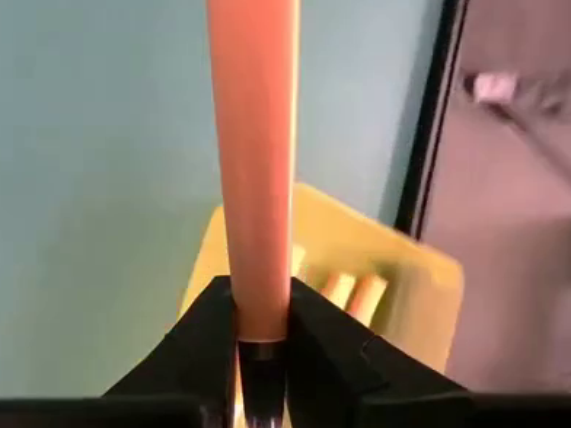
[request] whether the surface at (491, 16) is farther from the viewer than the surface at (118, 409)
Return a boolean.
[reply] true
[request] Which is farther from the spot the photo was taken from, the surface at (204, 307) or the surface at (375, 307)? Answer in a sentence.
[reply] Ranking the surface at (204, 307) and the surface at (375, 307) by depth, the farther comes out as the surface at (375, 307).
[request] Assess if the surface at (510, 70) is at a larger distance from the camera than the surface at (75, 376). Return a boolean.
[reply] true
